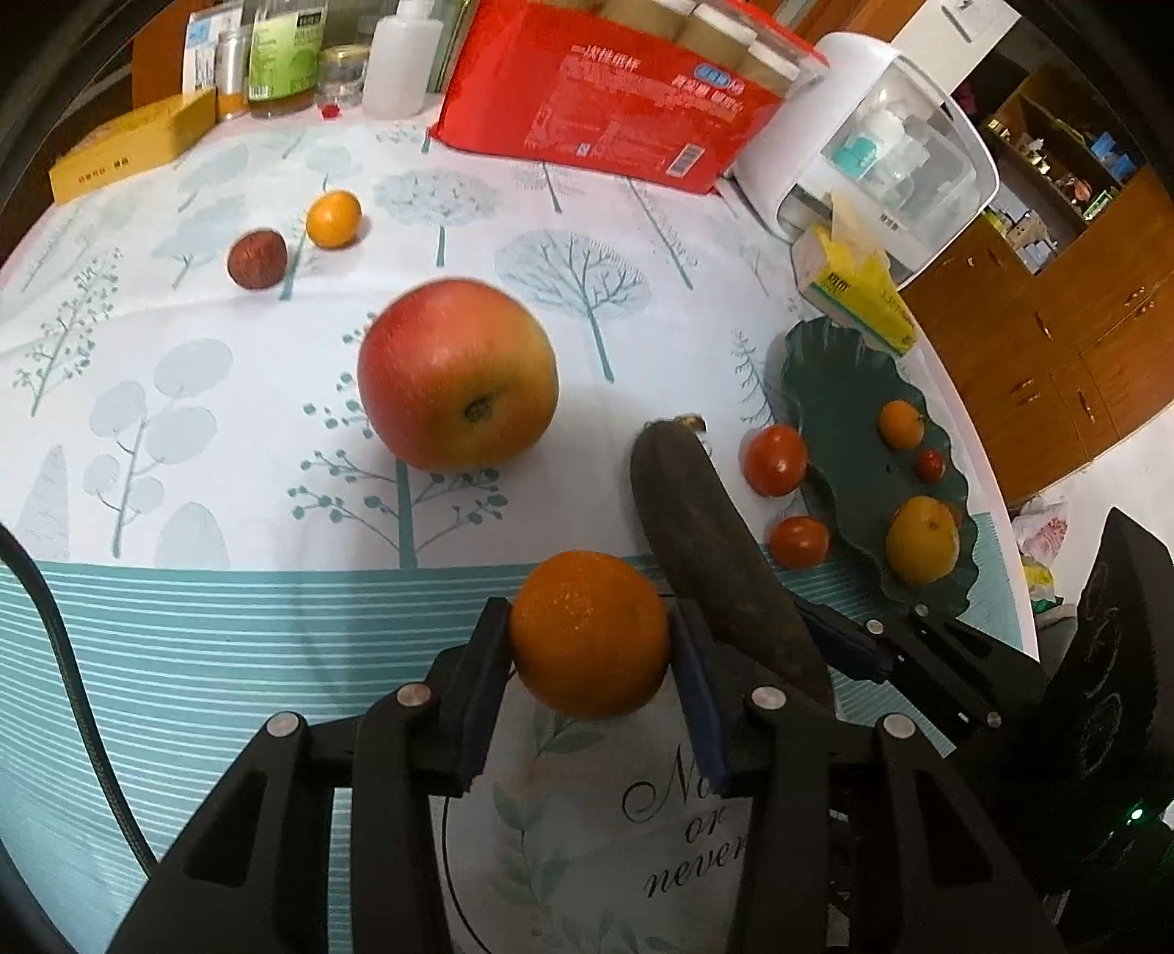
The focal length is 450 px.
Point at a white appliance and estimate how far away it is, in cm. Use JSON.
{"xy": [805, 160], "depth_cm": 31.1}
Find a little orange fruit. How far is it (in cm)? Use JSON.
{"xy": [588, 624], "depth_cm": 10.1}
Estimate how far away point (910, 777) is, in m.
0.049
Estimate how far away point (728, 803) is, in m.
0.152
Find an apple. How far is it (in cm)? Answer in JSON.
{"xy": [458, 376], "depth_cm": 12.5}
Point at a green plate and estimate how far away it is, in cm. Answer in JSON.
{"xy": [837, 382], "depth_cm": 30.2}
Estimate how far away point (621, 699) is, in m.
0.102
